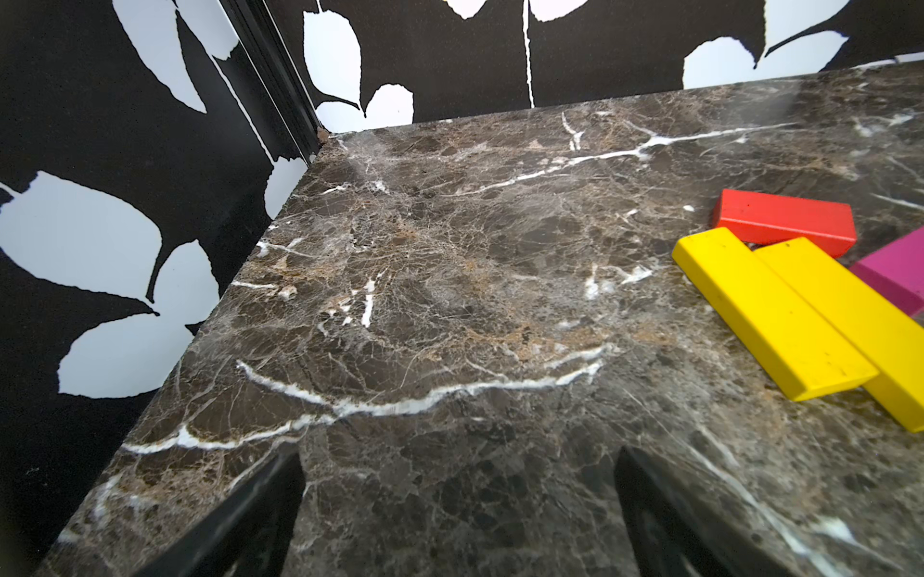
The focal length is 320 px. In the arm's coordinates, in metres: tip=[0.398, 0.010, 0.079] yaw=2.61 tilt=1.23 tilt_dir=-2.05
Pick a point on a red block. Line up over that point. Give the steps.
Red block: at (768, 219)
Going straight down, the gripper lands at: (478, 509)
Offset right in the image ≈ 0.184 m
Offset up in the image ≈ 0.128 m
Image right, in the arm's axes = (cos(yaw), sin(yaw)) = (cos(2.61), sin(2.61)) = (-0.862, 0.507)
Image up, in the arm's axes = (-sin(yaw), cos(yaw)) = (-0.507, -0.862)
Move = offset right · image right + offset up · image up = 0.184 · (-0.862, 0.507) + 0.128 · (-0.507, -0.862) = (-0.224, -0.017) m
Target = tip + move = (0.398, 0.010) + (-0.224, -0.017) = (0.174, -0.007) m
Distance to move = √((-0.224)² + (-0.017)²) = 0.225 m
Lined up to begin with (within 0.02 m)? 0.225 ≥ 0.02, so no
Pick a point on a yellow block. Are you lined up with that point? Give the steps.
Yellow block: at (810, 359)
Going straight down, the gripper lands at: (478, 509)
Offset right in the image ≈ 0.150 m
Offset up in the image ≈ 0.044 m
Image right, in the arm's axes = (cos(yaw), sin(yaw)) = (cos(2.61), sin(2.61)) = (-0.862, 0.507)
Image up, in the arm's axes = (-sin(yaw), cos(yaw)) = (-0.507, -0.862)
Move = offset right · image right + offset up · image up = 0.150 · (-0.862, 0.507) + 0.044 · (-0.507, -0.862) = (-0.152, 0.038) m
Target = tip + move = (0.398, 0.010) + (-0.152, 0.038) = (0.246, 0.048) m
Distance to move = √((-0.152)² + 0.038²) = 0.157 m
Lined up (within 0.02 m)? 0.157 ≥ 0.02, so no
